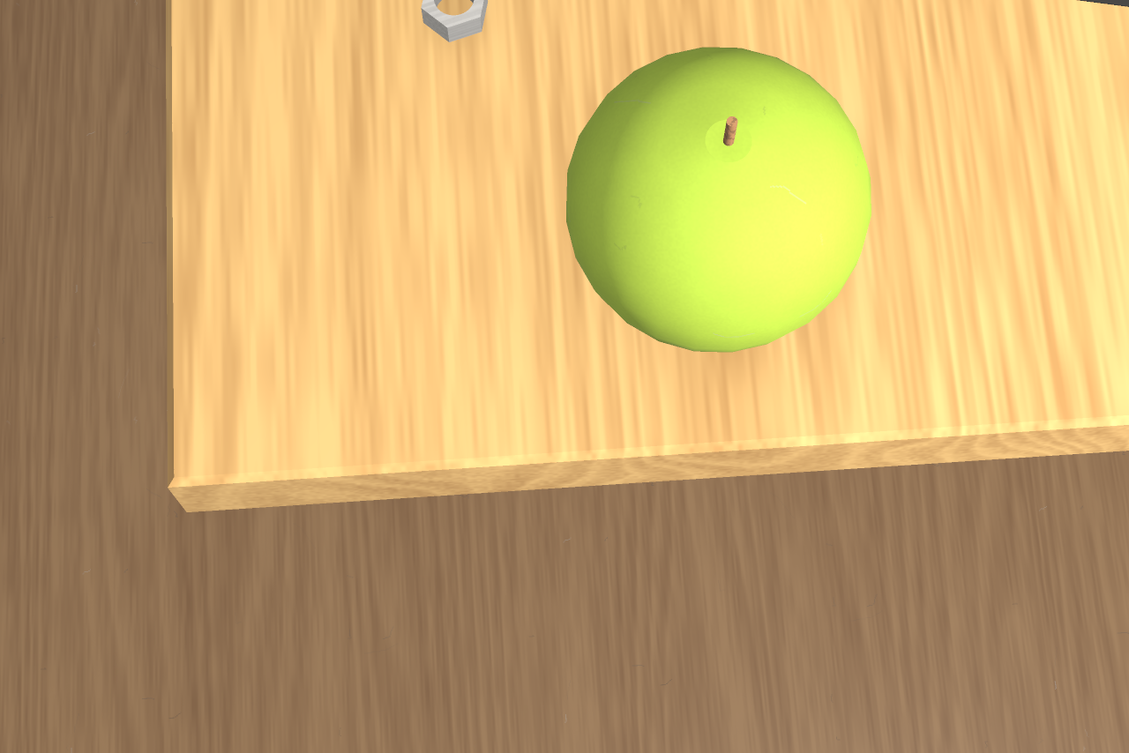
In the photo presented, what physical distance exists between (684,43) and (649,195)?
9.6cm

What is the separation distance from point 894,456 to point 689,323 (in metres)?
0.084

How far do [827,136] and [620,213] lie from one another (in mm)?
51

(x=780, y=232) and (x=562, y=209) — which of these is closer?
(x=780, y=232)

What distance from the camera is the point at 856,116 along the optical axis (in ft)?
1.682

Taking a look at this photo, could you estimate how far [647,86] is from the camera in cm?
44.9

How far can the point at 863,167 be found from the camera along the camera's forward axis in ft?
1.492

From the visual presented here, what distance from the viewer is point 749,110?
1.442ft

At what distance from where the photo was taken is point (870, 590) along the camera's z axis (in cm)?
127.4

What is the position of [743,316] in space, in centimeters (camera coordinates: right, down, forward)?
(4.1, -1.4, 44.6)

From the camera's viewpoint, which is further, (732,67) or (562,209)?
(562,209)

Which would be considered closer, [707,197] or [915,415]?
[707,197]

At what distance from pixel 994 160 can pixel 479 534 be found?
2.664 ft

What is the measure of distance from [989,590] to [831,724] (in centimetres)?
13.9

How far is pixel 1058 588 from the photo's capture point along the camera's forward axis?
127.4 centimetres

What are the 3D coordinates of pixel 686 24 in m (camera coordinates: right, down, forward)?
(0.033, -0.095, 0.521)

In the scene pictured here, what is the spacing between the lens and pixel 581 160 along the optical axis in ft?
1.493

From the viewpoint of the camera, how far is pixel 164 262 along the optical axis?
1347 millimetres

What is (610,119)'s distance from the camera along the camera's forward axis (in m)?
0.450

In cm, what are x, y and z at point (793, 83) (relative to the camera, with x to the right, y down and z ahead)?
(5.3, -6.8, 44.8)
